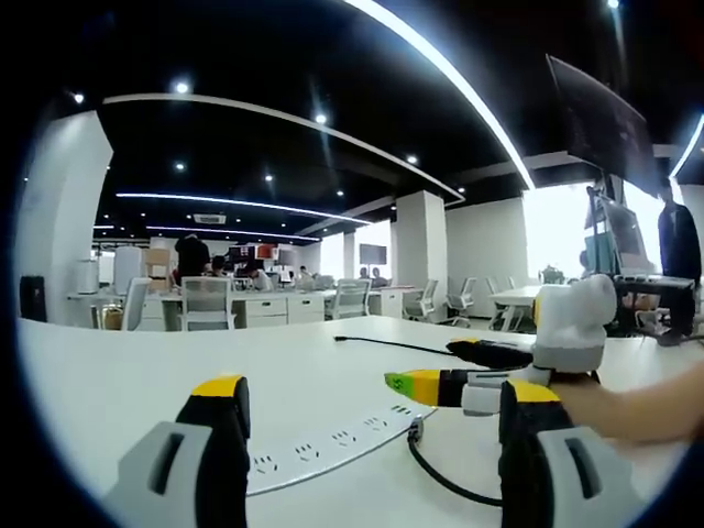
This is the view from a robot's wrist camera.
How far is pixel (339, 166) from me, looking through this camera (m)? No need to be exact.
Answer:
3.86 metres
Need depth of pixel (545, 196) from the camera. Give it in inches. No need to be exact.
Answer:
142 inches
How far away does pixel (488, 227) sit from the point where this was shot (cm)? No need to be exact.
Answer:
482 centimetres
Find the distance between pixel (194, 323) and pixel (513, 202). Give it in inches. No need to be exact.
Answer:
229 inches
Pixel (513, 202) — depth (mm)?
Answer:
4344 millimetres
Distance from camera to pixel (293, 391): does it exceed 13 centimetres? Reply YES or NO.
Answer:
YES
